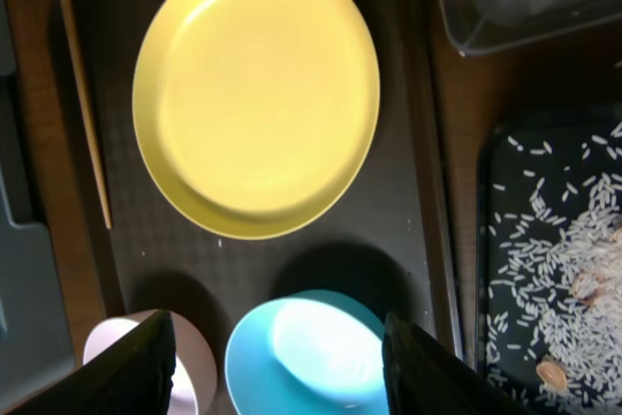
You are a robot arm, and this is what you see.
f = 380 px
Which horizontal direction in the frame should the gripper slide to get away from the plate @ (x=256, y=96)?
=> right
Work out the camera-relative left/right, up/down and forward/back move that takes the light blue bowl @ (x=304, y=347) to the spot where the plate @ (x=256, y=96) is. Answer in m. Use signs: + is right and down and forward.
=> [-0.035, -0.181, -0.013]
